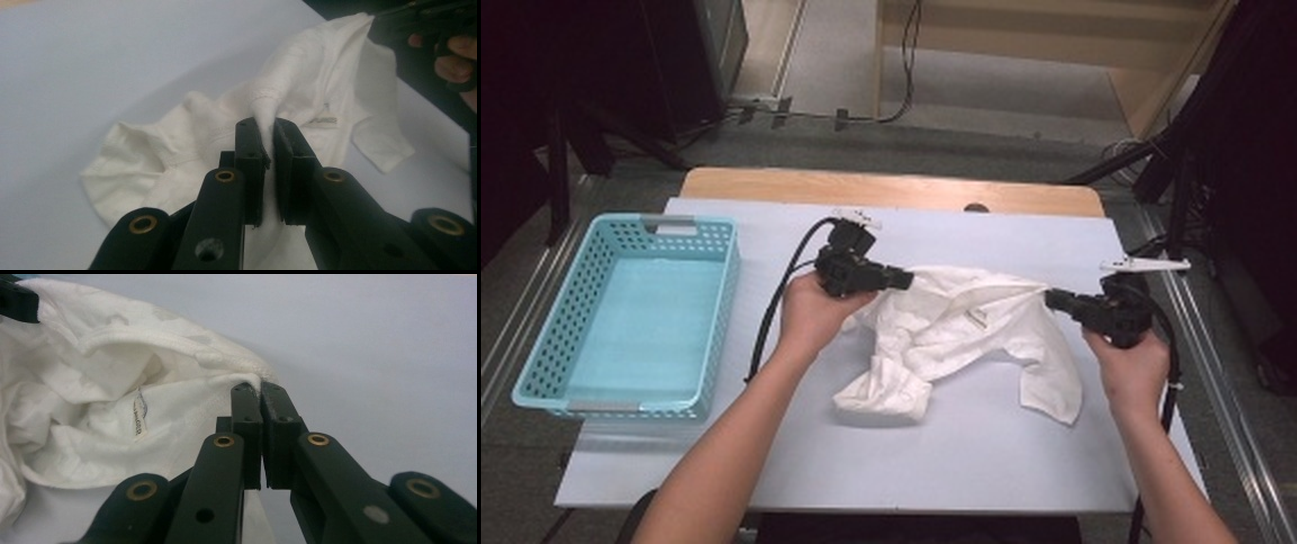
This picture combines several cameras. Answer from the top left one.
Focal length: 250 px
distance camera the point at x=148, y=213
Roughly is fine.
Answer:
Approximately 61 millimeters.
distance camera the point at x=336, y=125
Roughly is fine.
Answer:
Approximately 218 millimeters.
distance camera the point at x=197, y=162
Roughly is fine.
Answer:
Approximately 185 millimeters.
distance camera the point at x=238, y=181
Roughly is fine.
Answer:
Approximately 72 millimeters.
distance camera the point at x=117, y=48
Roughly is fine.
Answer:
Approximately 220 millimeters.
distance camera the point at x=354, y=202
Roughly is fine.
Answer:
Approximately 63 millimeters.
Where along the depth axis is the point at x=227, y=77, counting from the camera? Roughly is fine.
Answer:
It's about 253 millimeters away.
